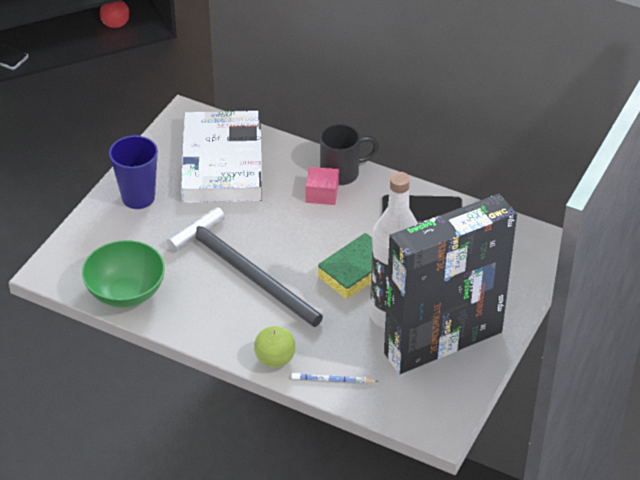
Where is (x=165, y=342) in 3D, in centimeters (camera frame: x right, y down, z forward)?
(-24.9, 16.5, 257.3)

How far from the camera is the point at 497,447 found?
3495mm

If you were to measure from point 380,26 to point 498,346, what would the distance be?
651mm

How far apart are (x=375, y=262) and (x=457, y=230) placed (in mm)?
187

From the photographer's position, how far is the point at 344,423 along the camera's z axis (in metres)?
2.473

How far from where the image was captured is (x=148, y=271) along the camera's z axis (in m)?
2.665

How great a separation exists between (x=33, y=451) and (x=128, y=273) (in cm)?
105.0

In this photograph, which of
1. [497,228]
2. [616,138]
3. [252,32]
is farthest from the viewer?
[252,32]

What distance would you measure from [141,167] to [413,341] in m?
0.575

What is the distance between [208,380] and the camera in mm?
3728

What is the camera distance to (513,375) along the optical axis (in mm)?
3311

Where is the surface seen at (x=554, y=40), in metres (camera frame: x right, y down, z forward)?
(0.396, -0.337, 2.695)

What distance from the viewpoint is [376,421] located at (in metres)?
2.461

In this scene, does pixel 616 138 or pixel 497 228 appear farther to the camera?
pixel 497 228

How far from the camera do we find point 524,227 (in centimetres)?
276.1

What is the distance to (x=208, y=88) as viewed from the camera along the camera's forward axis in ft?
14.687

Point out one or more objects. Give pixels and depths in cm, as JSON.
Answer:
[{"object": "block", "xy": [322, 185], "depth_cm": 277.4}, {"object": "bowl", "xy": [123, 273], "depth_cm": 267.4}]

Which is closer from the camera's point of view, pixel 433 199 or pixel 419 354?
pixel 419 354
